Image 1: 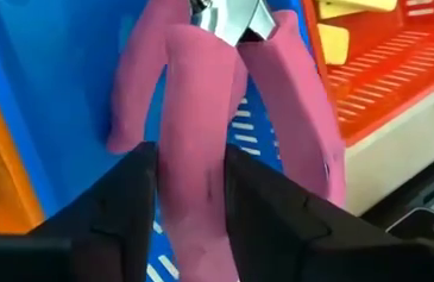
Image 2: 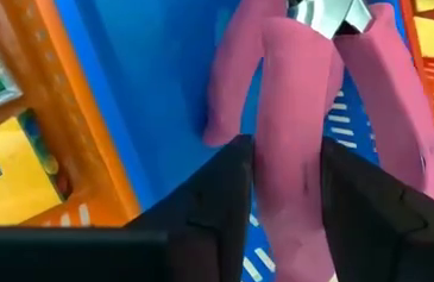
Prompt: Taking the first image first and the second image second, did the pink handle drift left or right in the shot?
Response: right

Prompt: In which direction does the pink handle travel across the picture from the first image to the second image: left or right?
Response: right

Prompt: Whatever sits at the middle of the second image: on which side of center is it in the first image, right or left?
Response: left

